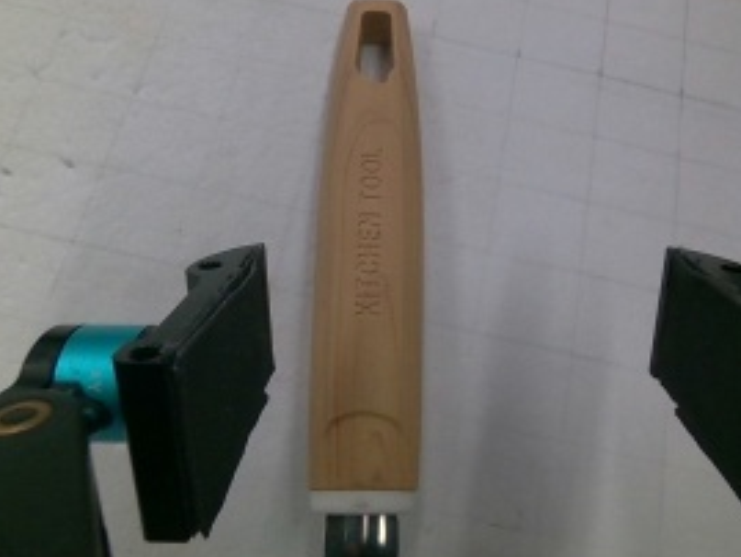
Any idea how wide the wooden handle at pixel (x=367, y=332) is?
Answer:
About 2.1 cm.
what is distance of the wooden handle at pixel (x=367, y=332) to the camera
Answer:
It's roughly 11.7 cm from the lens.
